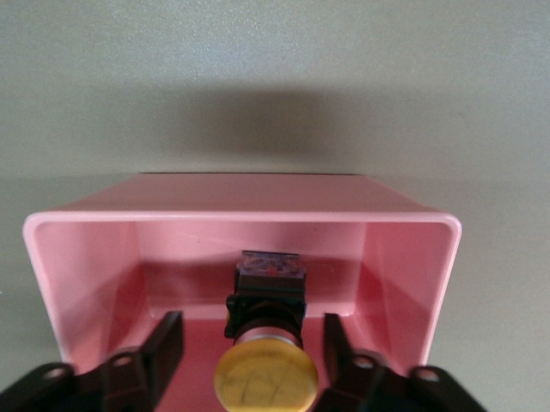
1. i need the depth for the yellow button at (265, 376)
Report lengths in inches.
Close to 4.6 inches.
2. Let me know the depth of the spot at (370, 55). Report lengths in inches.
Estimated at 6.2 inches.
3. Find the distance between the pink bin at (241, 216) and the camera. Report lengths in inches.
Roughly 4.3 inches.
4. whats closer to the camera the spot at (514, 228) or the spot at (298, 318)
the spot at (298, 318)
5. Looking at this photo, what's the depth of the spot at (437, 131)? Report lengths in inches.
Somewhere near 6.8 inches.
